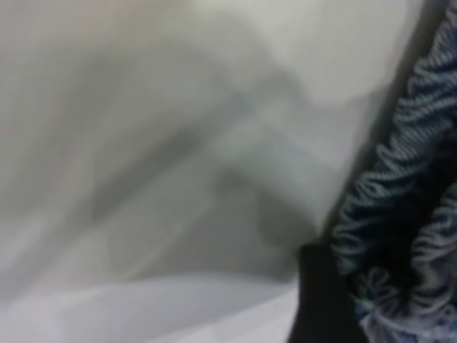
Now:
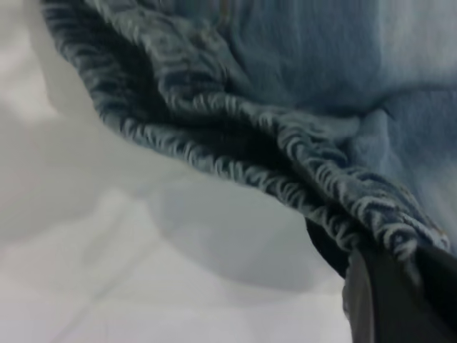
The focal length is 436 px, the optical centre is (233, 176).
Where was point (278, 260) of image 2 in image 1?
out of view
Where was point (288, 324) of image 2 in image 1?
out of view
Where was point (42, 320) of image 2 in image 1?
out of view
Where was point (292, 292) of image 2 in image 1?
out of view
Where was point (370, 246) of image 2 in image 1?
on the gripper
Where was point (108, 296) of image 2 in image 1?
out of view
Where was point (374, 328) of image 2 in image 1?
on the gripper
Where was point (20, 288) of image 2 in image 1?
out of view
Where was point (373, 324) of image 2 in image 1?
on the gripper
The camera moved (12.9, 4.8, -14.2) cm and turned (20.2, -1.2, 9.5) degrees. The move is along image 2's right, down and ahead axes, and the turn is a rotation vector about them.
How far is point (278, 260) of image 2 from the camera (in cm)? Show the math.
Same point in image 1: out of view, so can't triangulate
Depth by eye ≈ 34.1 cm
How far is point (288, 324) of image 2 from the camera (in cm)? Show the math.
Same point in image 1: out of view, so can't triangulate
Depth by eye ≈ 36.5 cm
